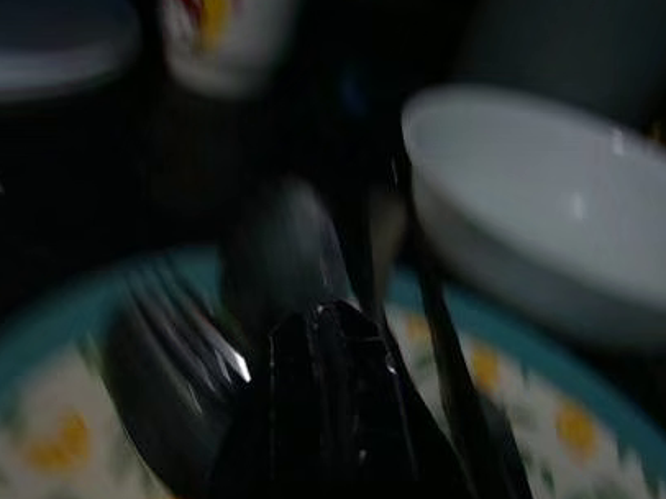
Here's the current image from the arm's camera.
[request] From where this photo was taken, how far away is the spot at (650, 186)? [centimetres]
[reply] From where the picture was taken, the spot at (650, 186) is about 32.6 centimetres away.
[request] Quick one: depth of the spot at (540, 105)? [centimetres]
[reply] From the lens, the spot at (540, 105) is about 35.1 centimetres away.
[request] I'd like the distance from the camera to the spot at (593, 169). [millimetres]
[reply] Relative to the camera, the spot at (593, 169) sits at a depth of 338 millimetres.
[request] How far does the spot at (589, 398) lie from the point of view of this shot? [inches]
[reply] The camera is separated from the spot at (589, 398) by 8.8 inches.
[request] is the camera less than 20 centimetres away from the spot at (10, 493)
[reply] Yes.
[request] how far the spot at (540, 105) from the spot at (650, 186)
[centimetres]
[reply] The straight-line distance between the spot at (540, 105) and the spot at (650, 186) is 6.6 centimetres.
